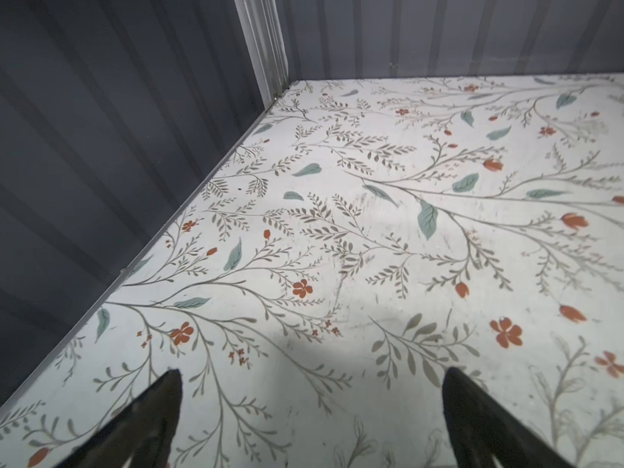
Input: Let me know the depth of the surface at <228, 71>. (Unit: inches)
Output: ~15.8 inches
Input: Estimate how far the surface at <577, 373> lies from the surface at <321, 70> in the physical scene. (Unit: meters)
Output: ~0.486 meters
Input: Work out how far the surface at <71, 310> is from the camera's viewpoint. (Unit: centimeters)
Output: ~25.8 centimeters
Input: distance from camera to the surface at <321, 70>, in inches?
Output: ~18.3 inches
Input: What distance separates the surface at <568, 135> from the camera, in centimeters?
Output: ~24.6 centimeters
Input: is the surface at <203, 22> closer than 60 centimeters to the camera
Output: yes
